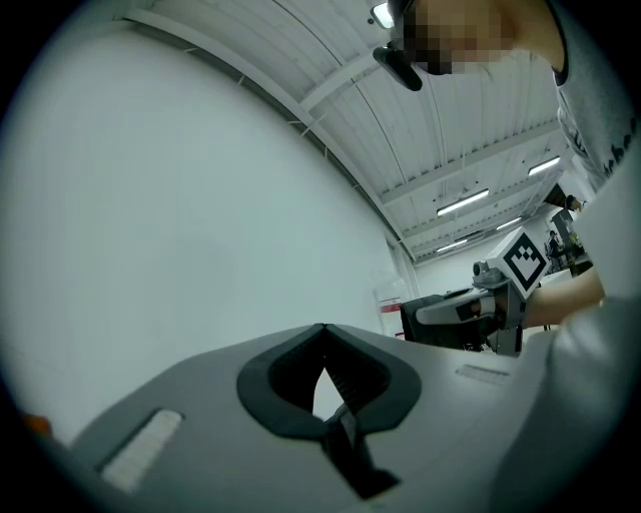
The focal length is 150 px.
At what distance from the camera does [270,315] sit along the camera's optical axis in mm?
455

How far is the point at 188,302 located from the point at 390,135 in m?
2.108

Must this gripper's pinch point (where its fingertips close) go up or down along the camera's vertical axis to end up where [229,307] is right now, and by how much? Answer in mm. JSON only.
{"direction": "down", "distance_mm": 89}

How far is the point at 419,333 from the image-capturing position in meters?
0.172

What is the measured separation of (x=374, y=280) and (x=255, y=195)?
105.5cm

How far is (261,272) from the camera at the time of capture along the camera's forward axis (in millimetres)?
489

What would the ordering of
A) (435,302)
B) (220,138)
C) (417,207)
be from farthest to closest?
(417,207) → (220,138) → (435,302)

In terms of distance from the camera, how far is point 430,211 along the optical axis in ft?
9.044

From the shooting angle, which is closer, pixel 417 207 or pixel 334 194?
pixel 334 194

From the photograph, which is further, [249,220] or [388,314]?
[388,314]

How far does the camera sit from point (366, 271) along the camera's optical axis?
1220mm

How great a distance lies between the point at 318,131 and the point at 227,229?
131.2 centimetres

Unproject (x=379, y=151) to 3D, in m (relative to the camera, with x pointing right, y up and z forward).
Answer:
(0.686, 1.240, 1.554)

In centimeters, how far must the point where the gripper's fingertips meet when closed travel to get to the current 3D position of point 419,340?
15.1

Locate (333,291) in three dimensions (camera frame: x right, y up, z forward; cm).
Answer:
(5.7, -18.5, 76.4)

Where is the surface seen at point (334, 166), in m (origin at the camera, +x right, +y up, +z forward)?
(0.141, 1.022, 1.609)

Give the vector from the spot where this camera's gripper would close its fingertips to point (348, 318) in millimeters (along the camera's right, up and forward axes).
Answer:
(134, -289, 670)

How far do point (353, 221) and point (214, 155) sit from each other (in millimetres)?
1173

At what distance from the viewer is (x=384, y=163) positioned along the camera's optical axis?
1713 mm

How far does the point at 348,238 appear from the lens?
3.800 feet

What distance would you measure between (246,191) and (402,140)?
1.864 metres

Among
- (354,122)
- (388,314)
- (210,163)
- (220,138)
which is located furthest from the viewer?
(354,122)

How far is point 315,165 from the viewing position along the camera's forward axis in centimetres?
120.1

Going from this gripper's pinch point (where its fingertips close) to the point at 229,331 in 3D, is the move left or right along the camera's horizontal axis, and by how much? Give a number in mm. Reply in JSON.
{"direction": "left", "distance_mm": 251}

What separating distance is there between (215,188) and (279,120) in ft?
3.475

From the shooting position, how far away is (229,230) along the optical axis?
0.442 metres

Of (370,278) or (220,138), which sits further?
(370,278)
